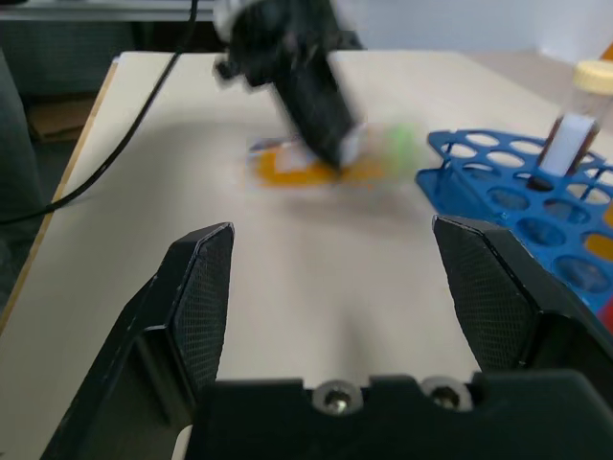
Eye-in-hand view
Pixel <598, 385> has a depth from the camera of 0.057 m.
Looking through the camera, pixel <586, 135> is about 0.253 m away.
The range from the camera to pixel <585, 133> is 0.252 m.
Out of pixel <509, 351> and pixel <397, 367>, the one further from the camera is pixel <397, 367>.
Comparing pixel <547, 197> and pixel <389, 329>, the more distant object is pixel <547, 197>.
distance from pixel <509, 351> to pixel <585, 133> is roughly 0.254 m
